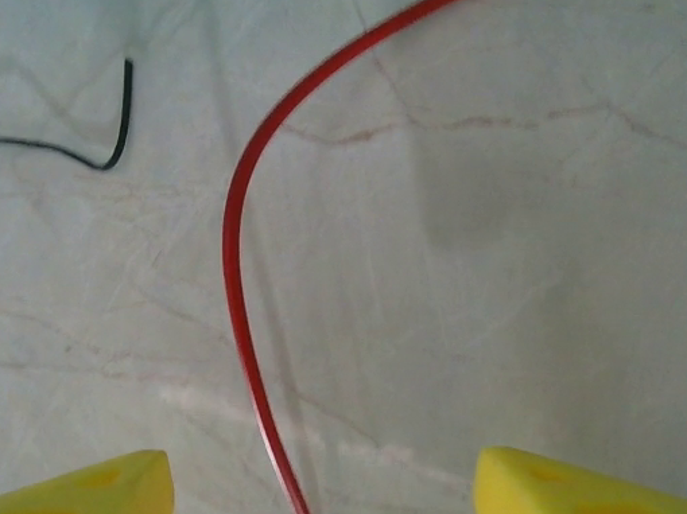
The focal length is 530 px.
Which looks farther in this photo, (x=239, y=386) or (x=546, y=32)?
(x=239, y=386)

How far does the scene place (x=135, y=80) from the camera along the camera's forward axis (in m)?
0.125

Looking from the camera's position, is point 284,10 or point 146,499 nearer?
point 146,499

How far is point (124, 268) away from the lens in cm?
13.0

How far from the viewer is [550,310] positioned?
0.105 meters

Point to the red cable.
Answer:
[232,222]

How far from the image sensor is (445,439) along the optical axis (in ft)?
0.370

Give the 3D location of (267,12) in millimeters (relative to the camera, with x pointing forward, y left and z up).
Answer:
(115, 17, 53)

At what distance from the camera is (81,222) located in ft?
0.435

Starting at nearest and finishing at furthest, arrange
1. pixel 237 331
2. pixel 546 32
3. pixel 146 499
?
pixel 146 499, pixel 546 32, pixel 237 331

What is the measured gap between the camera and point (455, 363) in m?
0.111

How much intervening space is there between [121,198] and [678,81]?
0.119 meters

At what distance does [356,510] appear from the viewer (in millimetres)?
119

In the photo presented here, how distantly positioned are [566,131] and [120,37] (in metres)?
0.102

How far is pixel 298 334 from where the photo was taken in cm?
12.0

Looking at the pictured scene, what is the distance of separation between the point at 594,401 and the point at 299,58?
92mm

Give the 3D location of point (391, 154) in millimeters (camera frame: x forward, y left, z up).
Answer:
(111, -10, 21)

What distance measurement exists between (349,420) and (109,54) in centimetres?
10.4
